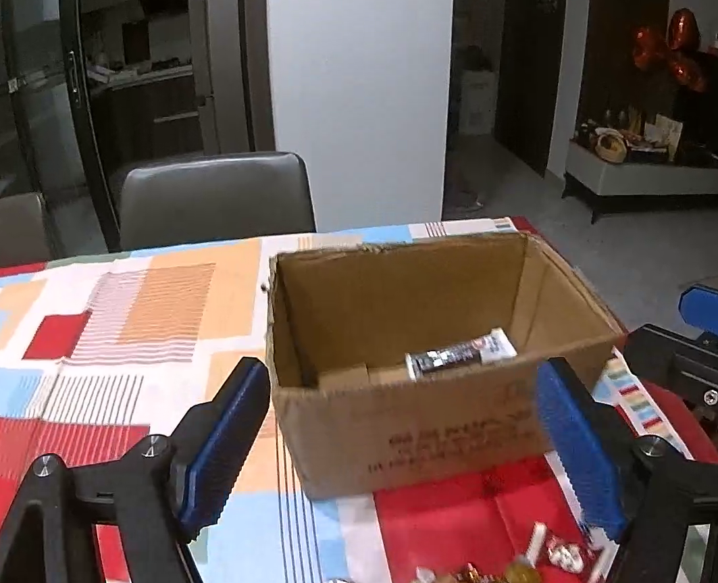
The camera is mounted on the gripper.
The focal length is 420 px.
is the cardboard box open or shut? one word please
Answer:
open
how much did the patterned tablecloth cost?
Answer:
i can't tell what the tablecloth cost from the photo.
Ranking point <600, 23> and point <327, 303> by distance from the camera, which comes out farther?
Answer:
point <600, 23>
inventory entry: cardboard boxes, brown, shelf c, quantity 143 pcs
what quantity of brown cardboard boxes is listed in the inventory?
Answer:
the inventory lists 143 pcs of brown cardboard boxes.
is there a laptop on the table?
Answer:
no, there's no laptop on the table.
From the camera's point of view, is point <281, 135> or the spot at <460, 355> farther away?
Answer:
point <281, 135>
